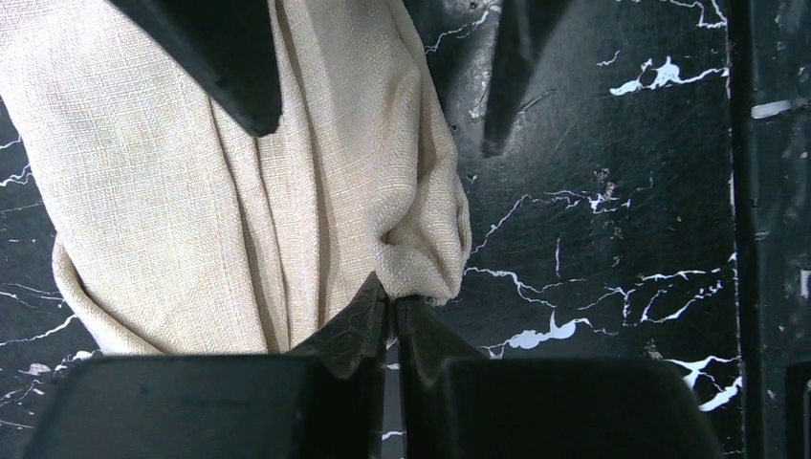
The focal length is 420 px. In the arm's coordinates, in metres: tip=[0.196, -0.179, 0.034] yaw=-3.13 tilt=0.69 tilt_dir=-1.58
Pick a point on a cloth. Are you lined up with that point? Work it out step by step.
Cloth: pixel (229, 229)
Where the gripper would land, going straight down: (391, 271)
Error right in the image ≈ -0.061 m
Error up in the image ≈ 0.018 m
Image right, in the arm's axes = (cos(yaw), sin(yaw)) = (cos(-3.13), sin(-3.13)) = (-1.000, -0.012)
Image up, in the arm's axes = (-sin(yaw), cos(yaw)) = (0.012, -1.000)
Move = error right × image right + error up × image up = -0.061 × (-1.000, -0.012) + 0.018 × (0.012, -1.000) = (0.061, -0.017) m
New position = tip + move = (0.196, -0.179) + (0.061, -0.017) = (0.257, -0.196) m
Distance to move = √(0.061² + (-0.017)²) = 0.063 m
Lined up (within 0.02 m)? 0.063 ≥ 0.02, so no
